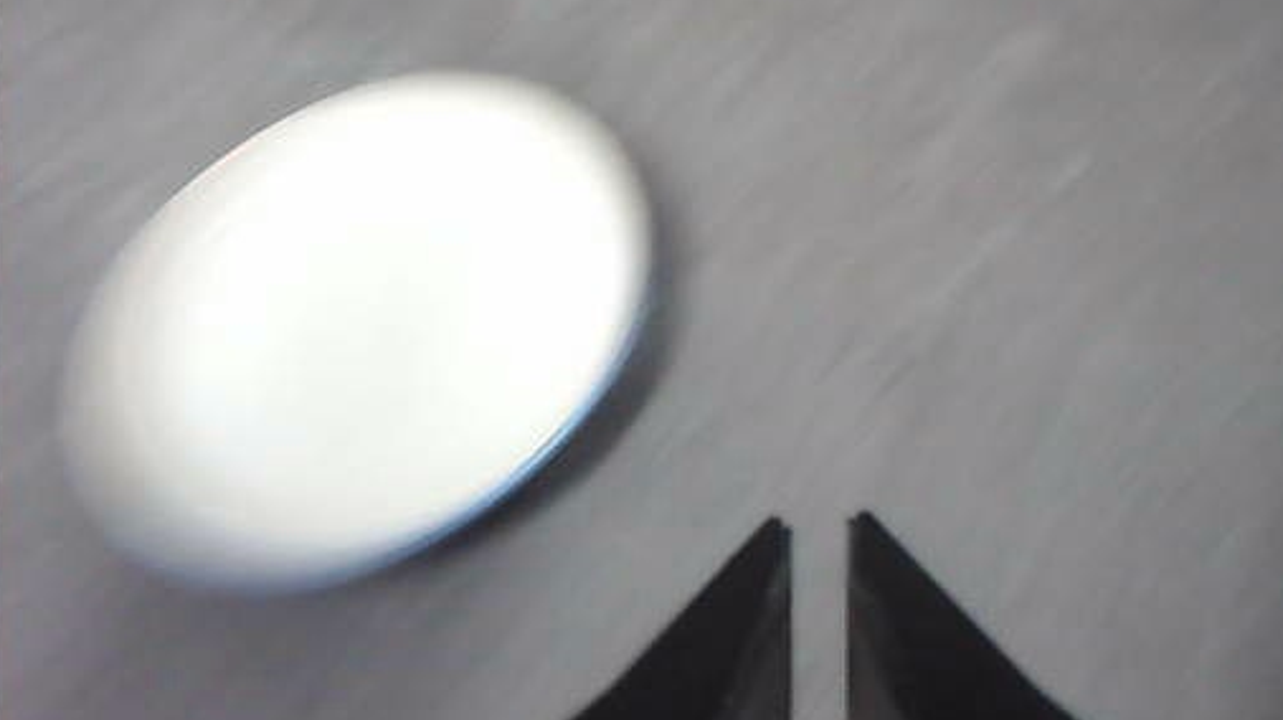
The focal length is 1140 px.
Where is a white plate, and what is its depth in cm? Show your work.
Position in the image: (363, 323)
Edges: (98, 521), (618, 142)
Apparent size = √((618 - 98)² + (521 - 142)²) = 643 px
Physical size ≈ 25.2 cm
Distance = focal length · physical size / apparent size = 1140 · 25.2 / 643 = 44.7 cm
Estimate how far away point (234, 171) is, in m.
0.496
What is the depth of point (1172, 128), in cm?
49.5
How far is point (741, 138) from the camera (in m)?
0.516
